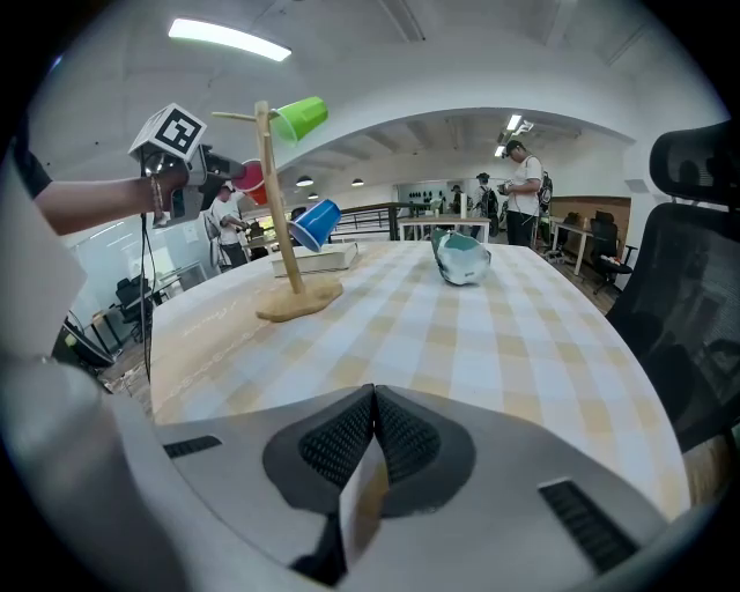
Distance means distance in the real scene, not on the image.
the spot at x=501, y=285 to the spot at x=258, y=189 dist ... 45.6 cm
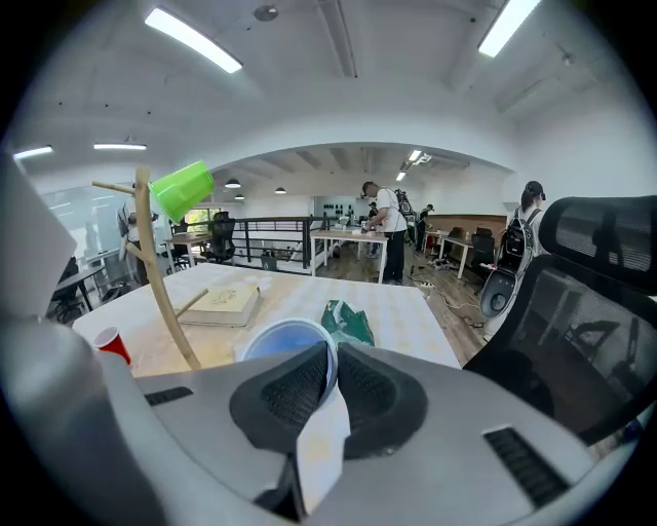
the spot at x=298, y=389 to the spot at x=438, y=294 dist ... 268.8 cm
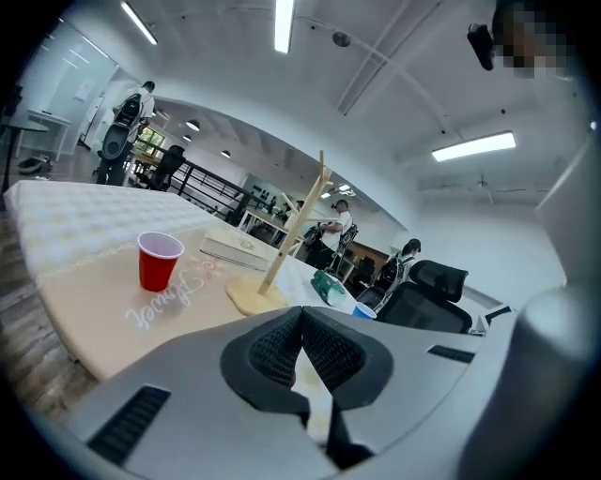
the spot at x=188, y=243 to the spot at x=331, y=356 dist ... 44.7 cm
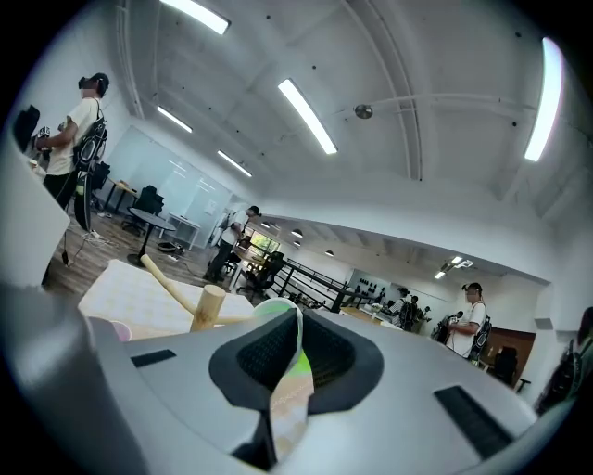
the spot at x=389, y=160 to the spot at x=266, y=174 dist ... 424.9 cm
